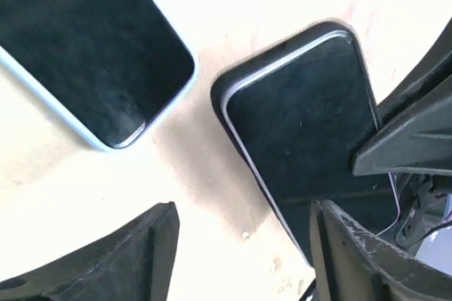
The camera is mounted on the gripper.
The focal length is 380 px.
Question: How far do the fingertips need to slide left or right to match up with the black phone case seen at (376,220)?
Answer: Right: 8 centimeters.

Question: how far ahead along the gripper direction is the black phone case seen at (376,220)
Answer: ~5 centimeters.

